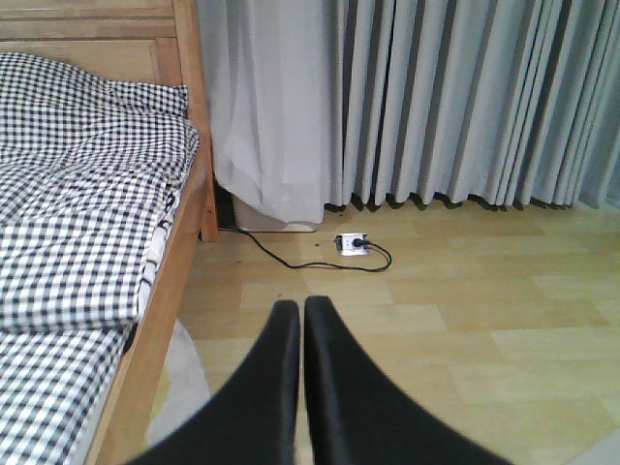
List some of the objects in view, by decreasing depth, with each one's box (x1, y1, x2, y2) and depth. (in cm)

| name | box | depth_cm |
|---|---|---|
| white power strip | [334, 232, 369, 256] | 179.9 |
| gray curtain | [201, 0, 620, 222] | 167.0 |
| wooden bed | [0, 0, 218, 464] | 147.8 |
| checkered blanket | [0, 53, 198, 332] | 112.3 |
| checkered blanket | [0, 329, 127, 465] | 66.1 |

